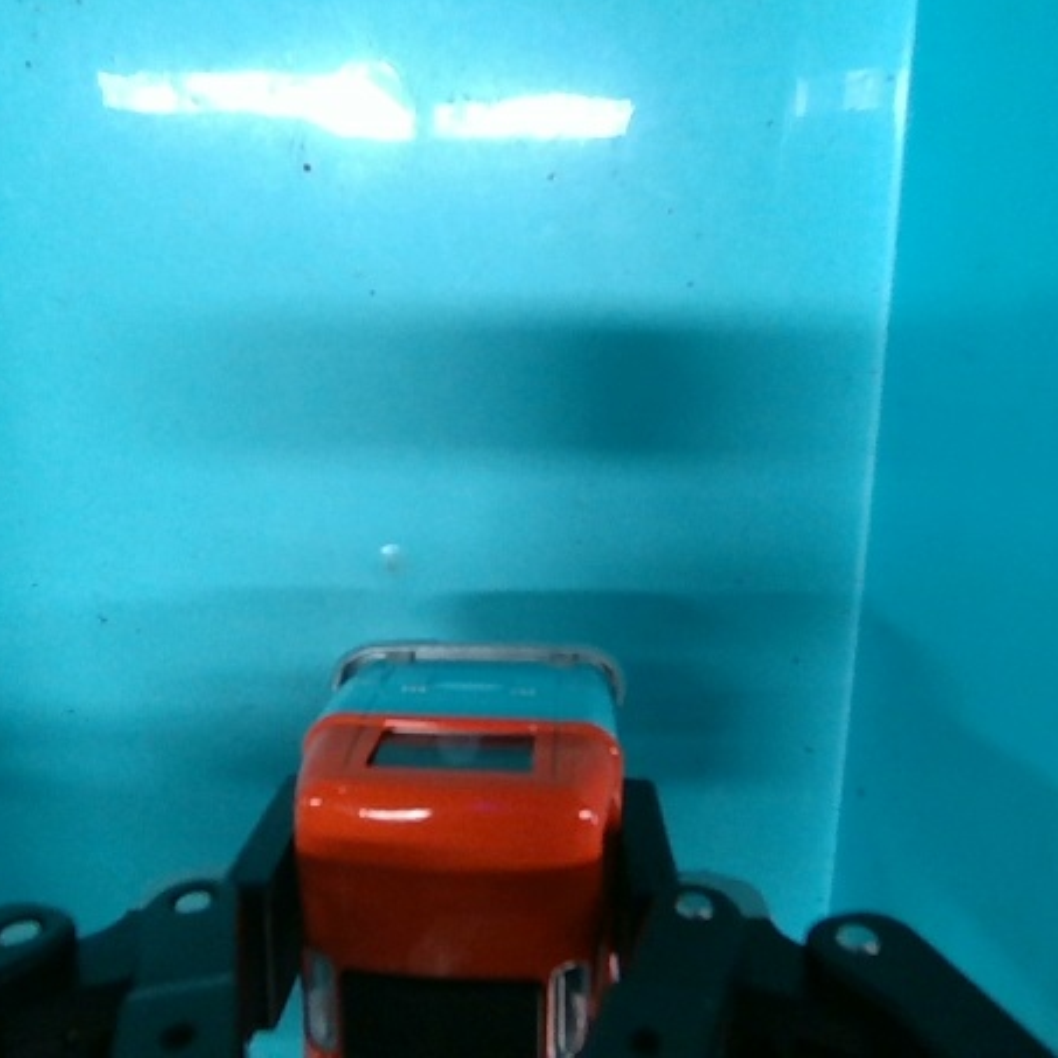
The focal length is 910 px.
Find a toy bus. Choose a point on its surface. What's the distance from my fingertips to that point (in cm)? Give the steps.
Where the fingertips would meet: pixel (474, 830), depth ≈ 16.4 cm
Toy bus: pixel (458, 795), depth ≈ 12.4 cm
Forward = object depth − fingertip depth = 12.4 − 16.4 = -4.0 cm
Right of the fingertips ≈ 0.0 cm
Down from the fingertips ≈ -1.9 cm
Straight-line distance = √(forward² + right² + down²) = √((-4.0)² + 0.0² + (-1.9)²) = 4.4 cm
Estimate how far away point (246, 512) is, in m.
0.202
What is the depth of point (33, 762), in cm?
21.9
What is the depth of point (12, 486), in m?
0.200
